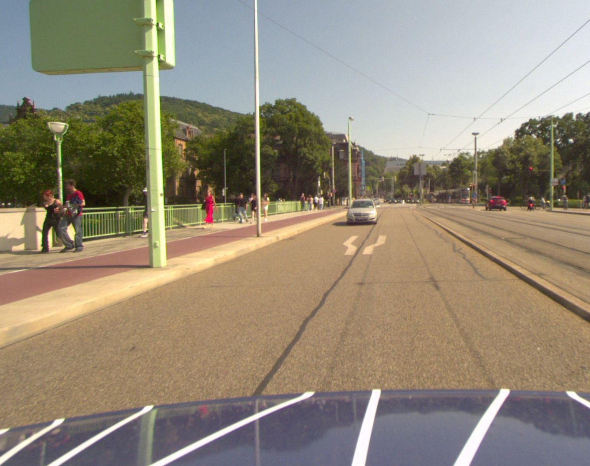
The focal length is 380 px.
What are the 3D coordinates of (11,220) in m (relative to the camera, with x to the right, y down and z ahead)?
(-6.89, -0.40, 11.47)

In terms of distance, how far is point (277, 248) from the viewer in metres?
13.5

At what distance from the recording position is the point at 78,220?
11.0m

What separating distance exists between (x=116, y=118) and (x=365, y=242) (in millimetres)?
51040

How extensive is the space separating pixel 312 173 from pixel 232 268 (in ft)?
222

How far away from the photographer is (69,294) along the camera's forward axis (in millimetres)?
7194

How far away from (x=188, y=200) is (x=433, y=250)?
229 feet

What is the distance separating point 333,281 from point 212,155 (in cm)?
6484

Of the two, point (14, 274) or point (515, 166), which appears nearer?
point (14, 274)

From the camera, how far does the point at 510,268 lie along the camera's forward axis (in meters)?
7.27

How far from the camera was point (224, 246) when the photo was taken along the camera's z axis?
12889 mm

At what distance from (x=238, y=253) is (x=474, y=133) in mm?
61466

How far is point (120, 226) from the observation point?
15.0m

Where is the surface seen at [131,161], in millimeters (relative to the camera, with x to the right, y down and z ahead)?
(-20257, -9607, 54771)

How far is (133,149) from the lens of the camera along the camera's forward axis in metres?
51.4

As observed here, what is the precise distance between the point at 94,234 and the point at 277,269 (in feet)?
24.0

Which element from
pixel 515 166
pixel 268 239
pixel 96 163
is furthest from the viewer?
pixel 515 166

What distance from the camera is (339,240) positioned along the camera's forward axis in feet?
48.5

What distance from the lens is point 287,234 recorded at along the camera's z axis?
16.5 metres

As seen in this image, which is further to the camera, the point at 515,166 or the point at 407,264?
the point at 515,166

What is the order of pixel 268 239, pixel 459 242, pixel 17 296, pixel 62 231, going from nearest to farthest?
pixel 17 296 < pixel 62 231 < pixel 459 242 < pixel 268 239

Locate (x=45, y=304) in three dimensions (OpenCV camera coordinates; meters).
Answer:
(-3.49, 1.00, 6.64)

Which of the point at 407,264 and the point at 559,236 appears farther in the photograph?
the point at 559,236
